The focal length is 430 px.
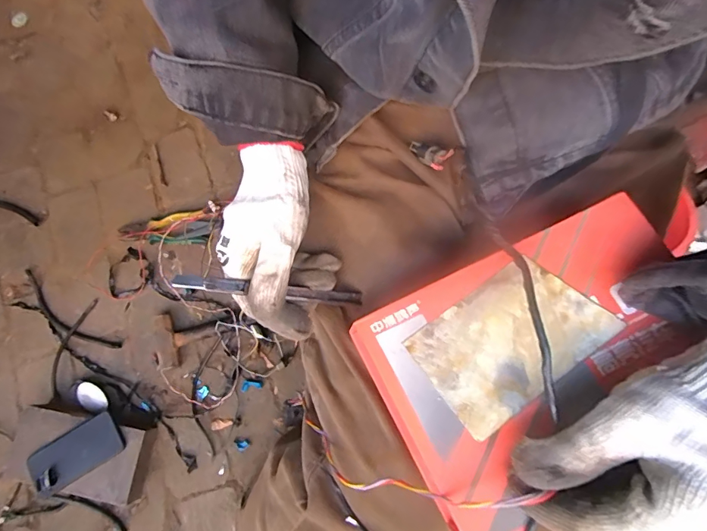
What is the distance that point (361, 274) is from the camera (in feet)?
1.172

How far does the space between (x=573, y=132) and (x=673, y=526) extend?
0.257 m

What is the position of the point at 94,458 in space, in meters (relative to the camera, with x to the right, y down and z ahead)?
(-0.420, 0.312, 0.647)

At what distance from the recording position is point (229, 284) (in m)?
0.317

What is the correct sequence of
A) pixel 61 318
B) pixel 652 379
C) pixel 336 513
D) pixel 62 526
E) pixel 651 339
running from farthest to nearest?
pixel 61 318 > pixel 62 526 > pixel 336 513 > pixel 651 339 > pixel 652 379

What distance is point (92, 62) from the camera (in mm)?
938

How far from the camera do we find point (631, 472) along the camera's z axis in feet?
0.771

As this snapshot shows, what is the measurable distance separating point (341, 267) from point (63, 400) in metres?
0.658

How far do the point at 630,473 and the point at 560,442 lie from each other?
0.031 meters

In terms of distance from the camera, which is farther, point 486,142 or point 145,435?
point 145,435

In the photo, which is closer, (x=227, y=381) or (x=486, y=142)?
(x=486, y=142)

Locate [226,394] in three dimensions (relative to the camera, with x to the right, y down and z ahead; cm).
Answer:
(-22.8, 23.0, 74.3)

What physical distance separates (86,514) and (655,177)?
0.905 metres

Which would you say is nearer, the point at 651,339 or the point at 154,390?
the point at 651,339

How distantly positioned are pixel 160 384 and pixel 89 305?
211 mm

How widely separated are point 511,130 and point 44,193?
91.5cm

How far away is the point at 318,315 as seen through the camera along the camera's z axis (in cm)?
34.9

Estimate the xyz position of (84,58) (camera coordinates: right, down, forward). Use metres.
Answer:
(-0.632, -0.486, 0.937)

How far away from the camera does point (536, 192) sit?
0.383 meters

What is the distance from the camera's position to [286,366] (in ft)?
2.520

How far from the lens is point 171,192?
34.18 inches

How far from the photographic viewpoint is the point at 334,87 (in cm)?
34.9

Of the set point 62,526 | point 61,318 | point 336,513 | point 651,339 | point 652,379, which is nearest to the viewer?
point 652,379
